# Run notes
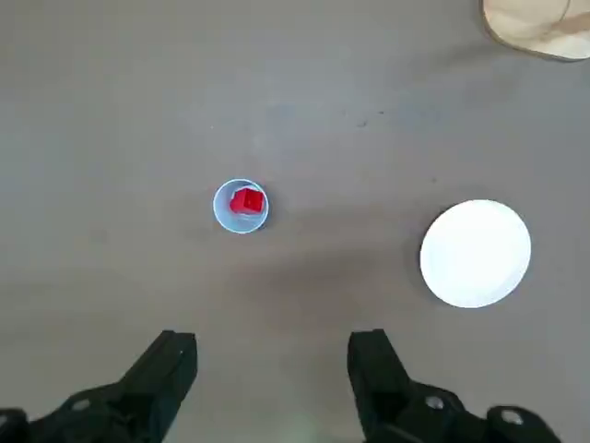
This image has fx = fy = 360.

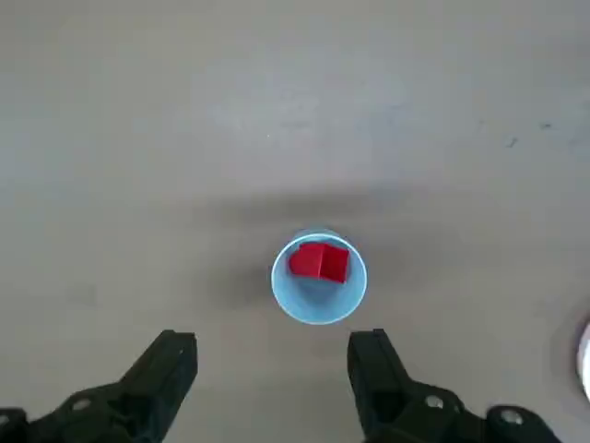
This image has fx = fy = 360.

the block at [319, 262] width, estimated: 3.1 cm
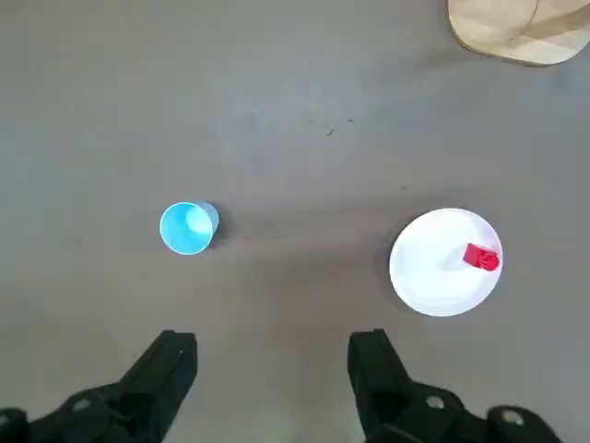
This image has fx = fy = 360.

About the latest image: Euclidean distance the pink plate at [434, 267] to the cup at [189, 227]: 40.2 cm
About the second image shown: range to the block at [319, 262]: 31.0 cm
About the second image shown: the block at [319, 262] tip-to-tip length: 5.7 cm
